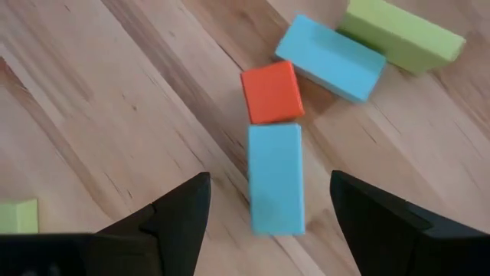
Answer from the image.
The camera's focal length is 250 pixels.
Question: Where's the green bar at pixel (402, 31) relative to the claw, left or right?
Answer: Right.

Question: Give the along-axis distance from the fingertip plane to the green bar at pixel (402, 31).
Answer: Approx. 4.5 centimetres.

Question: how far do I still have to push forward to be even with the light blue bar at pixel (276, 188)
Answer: Approx. 2.0 centimetres.

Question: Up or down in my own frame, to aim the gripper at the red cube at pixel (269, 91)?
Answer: Up.

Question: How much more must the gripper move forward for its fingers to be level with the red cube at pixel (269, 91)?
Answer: Approx. 4.3 centimetres.

